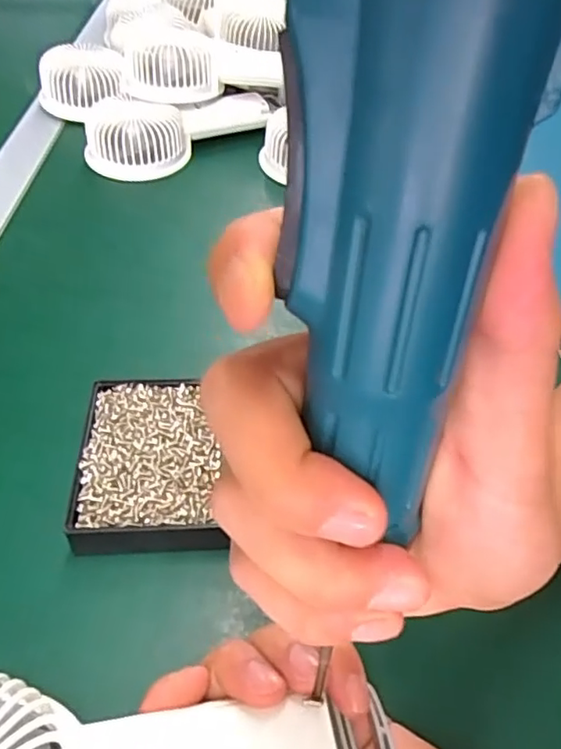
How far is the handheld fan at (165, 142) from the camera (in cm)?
50.8
